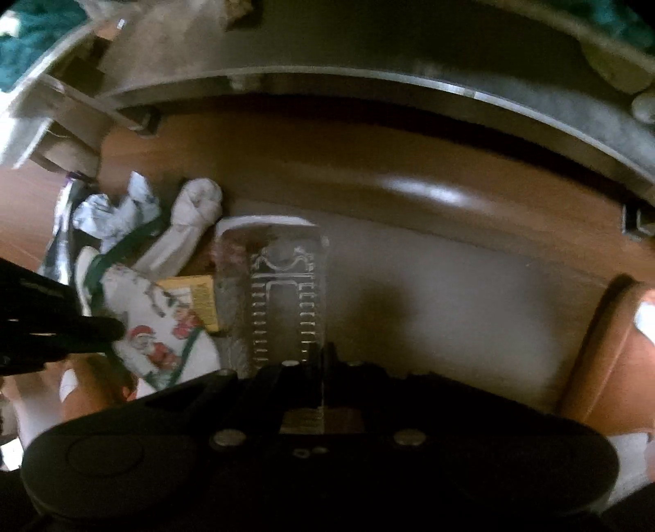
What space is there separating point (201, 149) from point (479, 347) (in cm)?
33.0

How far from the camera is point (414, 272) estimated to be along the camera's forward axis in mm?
243

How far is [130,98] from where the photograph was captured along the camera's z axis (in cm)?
19.4

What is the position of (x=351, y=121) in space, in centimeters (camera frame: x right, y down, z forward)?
(2.6, -14.2, 25.1)

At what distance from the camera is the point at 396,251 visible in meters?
0.246

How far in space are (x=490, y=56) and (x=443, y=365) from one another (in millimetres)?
235

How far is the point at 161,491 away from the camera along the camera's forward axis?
1.43 inches

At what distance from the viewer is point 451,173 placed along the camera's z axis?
0.234m

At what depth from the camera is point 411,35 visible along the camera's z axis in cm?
13.5

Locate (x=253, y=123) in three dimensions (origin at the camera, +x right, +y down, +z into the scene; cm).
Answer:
(-6.9, -15.3, 27.1)

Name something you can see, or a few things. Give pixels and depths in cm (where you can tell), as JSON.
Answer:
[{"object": "bag", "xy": [152, 327], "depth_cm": 20.8}, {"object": "clear plastic tray", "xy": [282, 286]}]

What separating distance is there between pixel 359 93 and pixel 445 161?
109 millimetres

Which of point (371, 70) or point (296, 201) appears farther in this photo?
point (296, 201)

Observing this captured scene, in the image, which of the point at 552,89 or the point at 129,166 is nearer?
the point at 552,89

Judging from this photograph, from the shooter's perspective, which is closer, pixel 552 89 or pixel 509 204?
pixel 552 89

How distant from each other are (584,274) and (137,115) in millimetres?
480

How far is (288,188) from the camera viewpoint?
0.265m

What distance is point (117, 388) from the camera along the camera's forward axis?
30.5 cm
